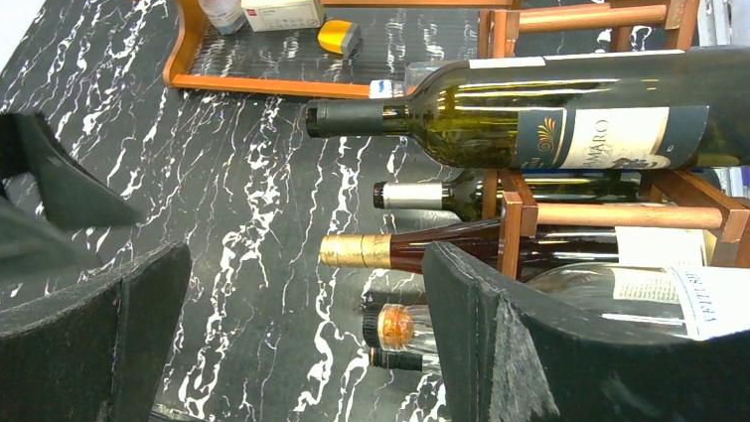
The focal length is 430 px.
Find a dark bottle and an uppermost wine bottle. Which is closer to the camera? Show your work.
Dark bottle: pixel (599, 188), depth ≈ 29.1 cm
Uppermost wine bottle: pixel (634, 110), depth ≈ 24.8 cm
Depths: 24.8 < 29.1
Closer: uppermost wine bottle
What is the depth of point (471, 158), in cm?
29.0
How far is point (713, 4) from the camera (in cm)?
55.6
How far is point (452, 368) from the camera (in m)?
0.119
